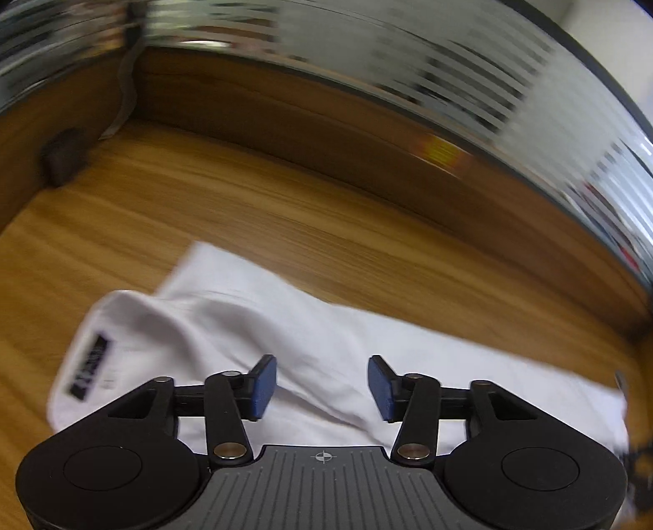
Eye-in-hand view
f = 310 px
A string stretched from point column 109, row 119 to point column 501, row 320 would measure 0.618 metres.
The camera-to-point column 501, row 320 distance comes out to 0.356 metres.
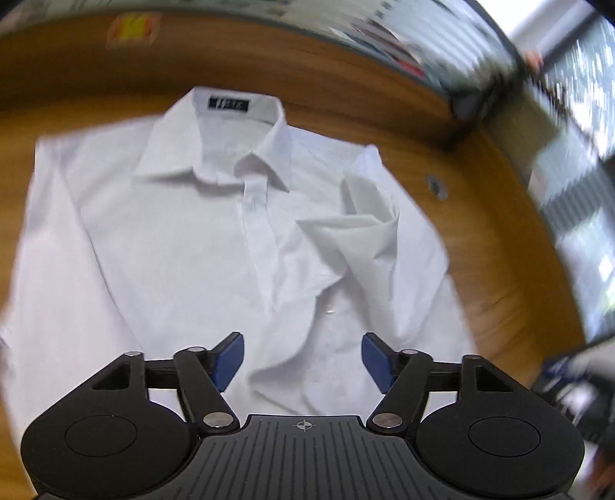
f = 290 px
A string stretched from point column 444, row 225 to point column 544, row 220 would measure 0.267 metres.
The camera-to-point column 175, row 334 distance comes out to 0.214 metres.
